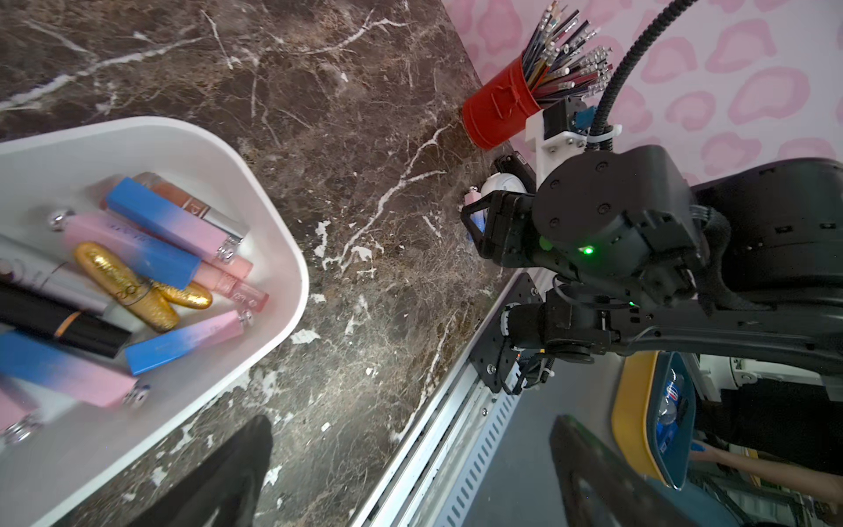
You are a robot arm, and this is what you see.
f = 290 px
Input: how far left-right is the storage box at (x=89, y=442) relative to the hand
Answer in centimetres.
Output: left 20.9
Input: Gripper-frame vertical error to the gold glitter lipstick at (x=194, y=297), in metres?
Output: down 0.037
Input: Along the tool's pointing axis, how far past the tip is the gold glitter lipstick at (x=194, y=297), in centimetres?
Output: 12.9
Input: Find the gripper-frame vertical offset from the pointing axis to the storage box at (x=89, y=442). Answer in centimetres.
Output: down 9.5
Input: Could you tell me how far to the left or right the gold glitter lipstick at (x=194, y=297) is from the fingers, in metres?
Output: left 0.167
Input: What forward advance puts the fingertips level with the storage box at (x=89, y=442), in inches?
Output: 2.3
